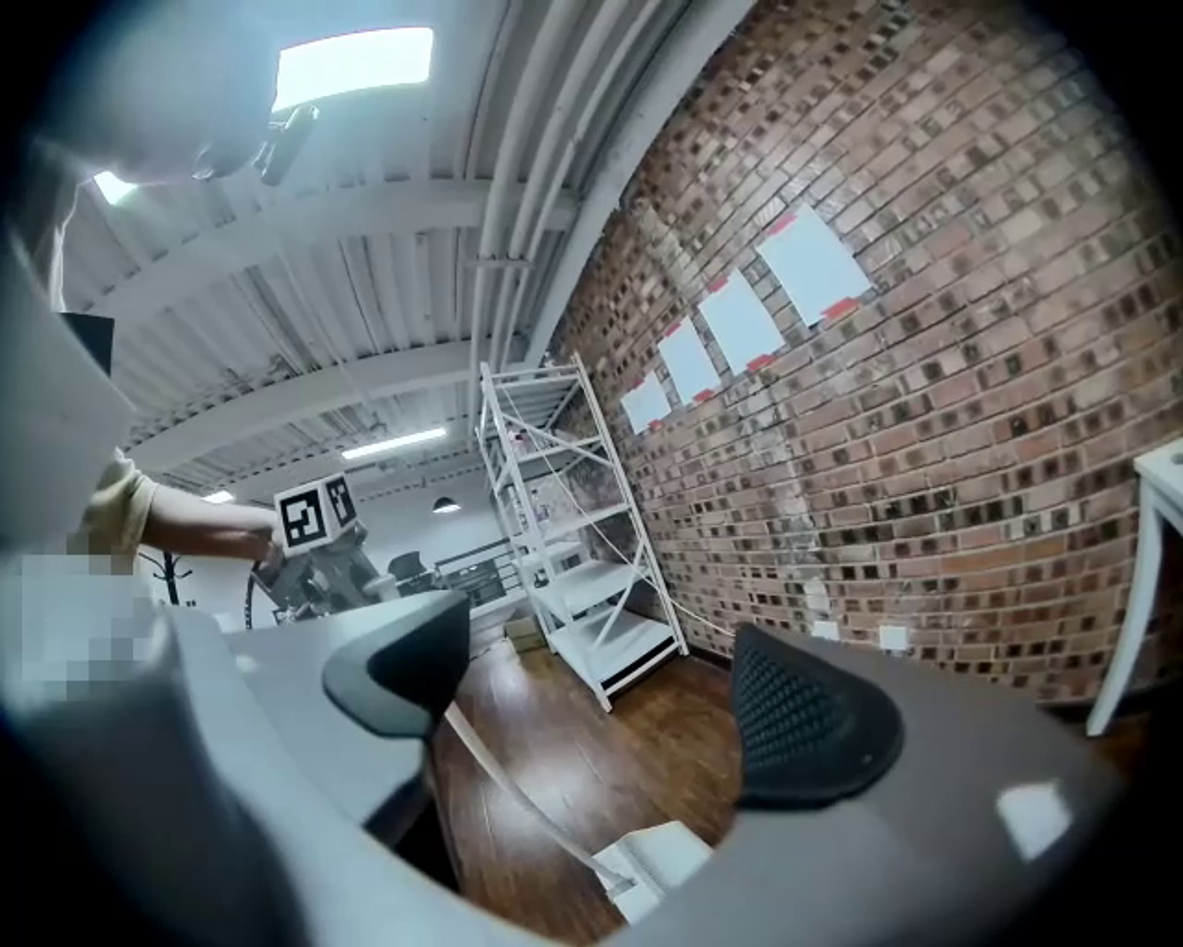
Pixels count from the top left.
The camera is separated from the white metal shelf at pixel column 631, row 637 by sixty-three inches.
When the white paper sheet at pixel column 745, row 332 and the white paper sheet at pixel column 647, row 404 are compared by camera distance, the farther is the white paper sheet at pixel column 647, row 404.
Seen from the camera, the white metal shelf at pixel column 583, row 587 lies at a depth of sixty-five inches.
